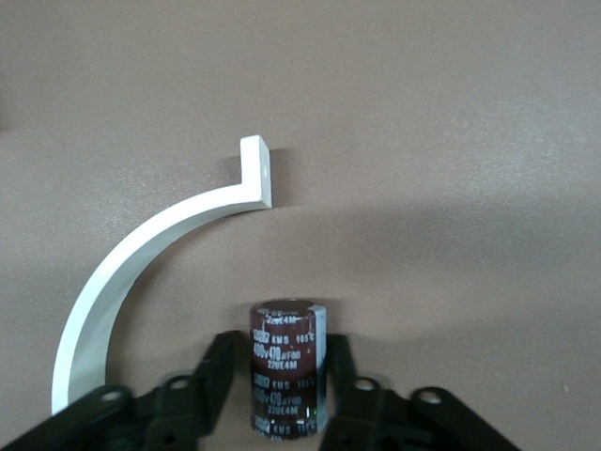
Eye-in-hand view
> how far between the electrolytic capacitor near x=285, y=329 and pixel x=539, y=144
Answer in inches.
5.2
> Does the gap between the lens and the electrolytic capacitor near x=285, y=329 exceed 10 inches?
no
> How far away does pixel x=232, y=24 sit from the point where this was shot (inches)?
6.2
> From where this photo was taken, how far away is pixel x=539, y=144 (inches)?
6.1
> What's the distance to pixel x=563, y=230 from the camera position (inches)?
6.1
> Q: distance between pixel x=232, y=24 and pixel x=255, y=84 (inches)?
1.1
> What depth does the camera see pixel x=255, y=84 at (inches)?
6.2
